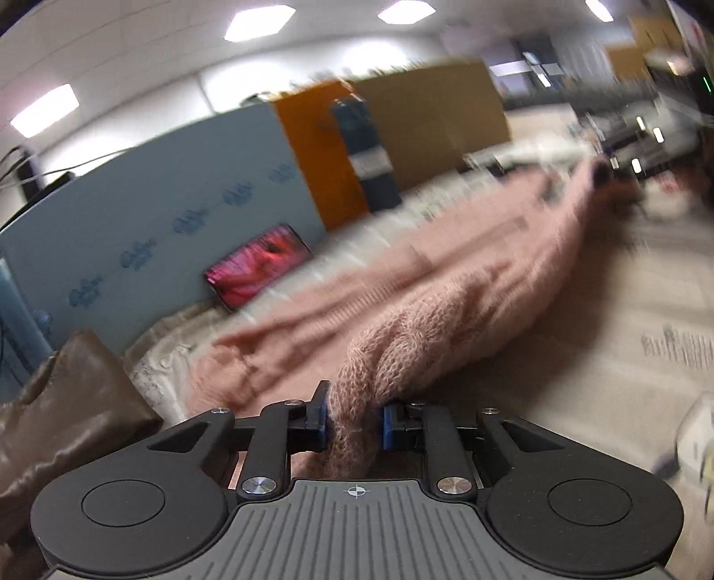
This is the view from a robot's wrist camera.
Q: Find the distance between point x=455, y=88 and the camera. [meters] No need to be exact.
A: I'd estimate 0.66 m.
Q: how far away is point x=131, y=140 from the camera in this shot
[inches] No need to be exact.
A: Somewhere near 106 in.
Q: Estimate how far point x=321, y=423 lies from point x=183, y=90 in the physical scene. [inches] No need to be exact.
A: It's about 167 in.
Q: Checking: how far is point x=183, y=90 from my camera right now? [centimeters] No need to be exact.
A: I'd estimate 284 cm.
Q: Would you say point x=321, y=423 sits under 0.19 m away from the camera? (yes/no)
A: Yes
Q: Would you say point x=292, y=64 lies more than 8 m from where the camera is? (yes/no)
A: No
